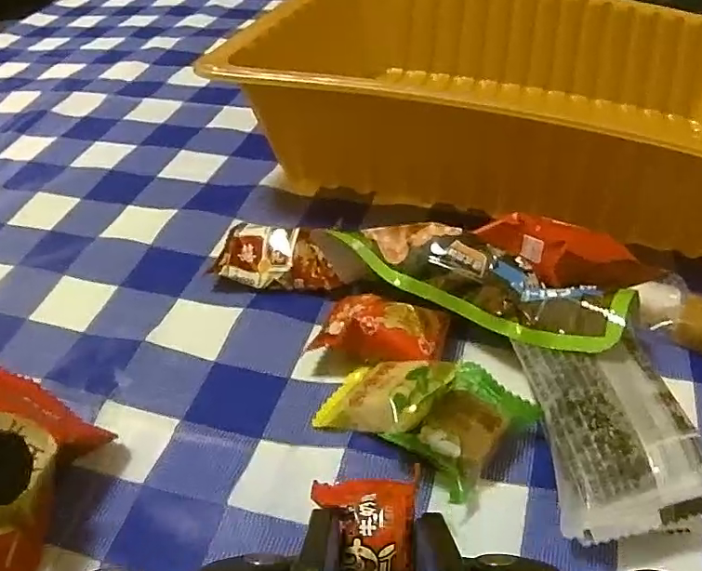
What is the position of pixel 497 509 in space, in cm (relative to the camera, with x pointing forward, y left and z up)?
(18.4, -4.1, -6.2)

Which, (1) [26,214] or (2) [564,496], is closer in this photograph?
(2) [564,496]

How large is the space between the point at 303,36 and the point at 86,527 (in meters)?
0.27

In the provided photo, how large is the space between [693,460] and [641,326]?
8.3cm

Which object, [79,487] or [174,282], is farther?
[174,282]

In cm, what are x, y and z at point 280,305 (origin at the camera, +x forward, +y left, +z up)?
(25.8, 2.6, -0.7)

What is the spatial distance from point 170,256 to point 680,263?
0.706 feet

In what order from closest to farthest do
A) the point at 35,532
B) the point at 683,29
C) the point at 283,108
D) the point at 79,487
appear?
the point at 35,532 < the point at 79,487 < the point at 283,108 < the point at 683,29

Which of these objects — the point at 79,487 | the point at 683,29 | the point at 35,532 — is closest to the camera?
the point at 35,532

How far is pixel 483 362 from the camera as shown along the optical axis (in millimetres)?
229

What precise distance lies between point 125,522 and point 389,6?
355 millimetres

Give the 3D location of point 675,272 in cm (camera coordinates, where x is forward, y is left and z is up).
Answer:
(27.1, -13.6, 0.8)

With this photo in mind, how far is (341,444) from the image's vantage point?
0.20 m

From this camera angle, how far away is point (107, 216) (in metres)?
0.31

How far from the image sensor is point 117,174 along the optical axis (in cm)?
33.8

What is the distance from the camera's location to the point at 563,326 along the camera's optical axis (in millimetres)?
206

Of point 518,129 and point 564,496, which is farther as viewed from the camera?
point 518,129

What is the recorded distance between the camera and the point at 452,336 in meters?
0.24

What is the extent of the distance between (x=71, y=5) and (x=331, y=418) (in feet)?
1.84

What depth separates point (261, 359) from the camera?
0.23m

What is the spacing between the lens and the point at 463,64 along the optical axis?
424 millimetres

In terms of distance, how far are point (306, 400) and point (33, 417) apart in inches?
3.38

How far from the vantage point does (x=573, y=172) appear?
26.2 centimetres
